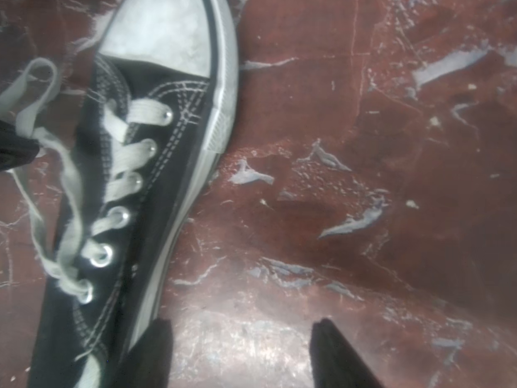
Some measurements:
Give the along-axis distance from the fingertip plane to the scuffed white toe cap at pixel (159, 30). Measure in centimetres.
Estimated 8.7 cm.
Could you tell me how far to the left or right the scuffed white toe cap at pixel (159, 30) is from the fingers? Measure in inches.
About 1.6 in left.
